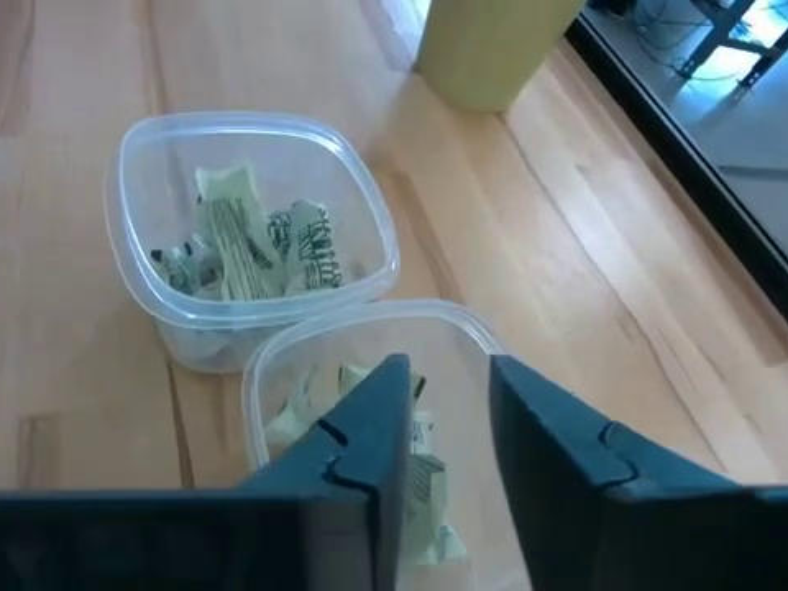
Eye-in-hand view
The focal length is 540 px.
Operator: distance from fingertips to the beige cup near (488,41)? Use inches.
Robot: Approx. 10.7 in
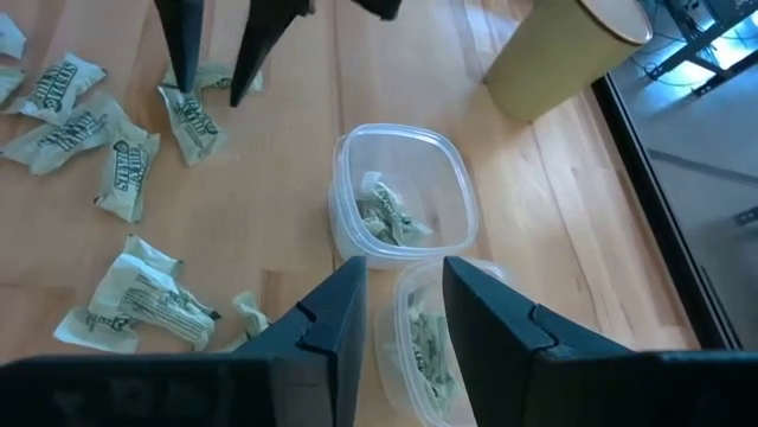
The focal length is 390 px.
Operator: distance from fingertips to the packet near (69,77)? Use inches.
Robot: Approx. 9.2 in
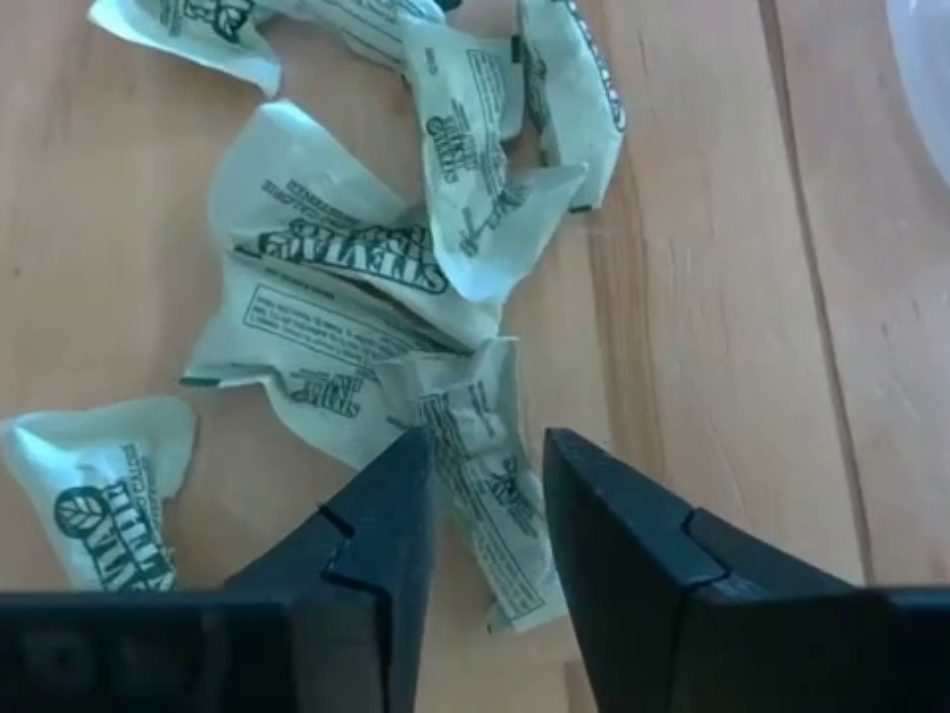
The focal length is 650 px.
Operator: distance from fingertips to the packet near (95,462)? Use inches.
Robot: Approx. 2.7 in
